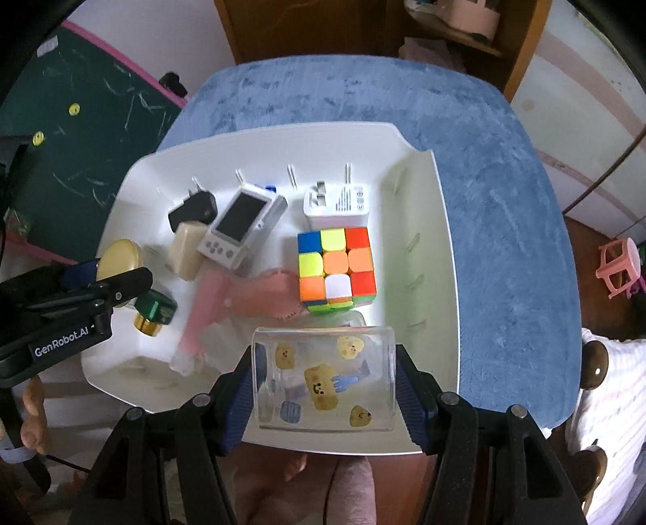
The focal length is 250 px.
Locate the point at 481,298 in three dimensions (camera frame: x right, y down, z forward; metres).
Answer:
(0.152, 0.013, 0.212)

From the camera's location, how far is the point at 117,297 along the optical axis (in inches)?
4.28

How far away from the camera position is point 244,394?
0.285ft

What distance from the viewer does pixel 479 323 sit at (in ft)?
0.68

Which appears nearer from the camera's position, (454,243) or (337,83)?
(454,243)

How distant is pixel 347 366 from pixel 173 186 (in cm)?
28.4

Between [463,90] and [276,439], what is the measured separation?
0.56m

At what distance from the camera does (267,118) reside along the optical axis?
11.75 inches

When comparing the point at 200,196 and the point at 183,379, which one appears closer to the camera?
the point at 183,379

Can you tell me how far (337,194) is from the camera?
0.19 metres

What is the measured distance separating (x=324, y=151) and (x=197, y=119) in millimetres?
299

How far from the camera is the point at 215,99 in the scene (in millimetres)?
332

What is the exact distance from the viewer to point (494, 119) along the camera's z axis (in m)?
0.28

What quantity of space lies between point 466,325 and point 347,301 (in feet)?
0.41

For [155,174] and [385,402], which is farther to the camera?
[155,174]

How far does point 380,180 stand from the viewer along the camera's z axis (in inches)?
9.42

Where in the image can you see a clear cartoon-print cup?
(323, 378)

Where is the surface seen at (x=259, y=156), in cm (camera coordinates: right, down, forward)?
(-6.4, -12.4, 21.0)
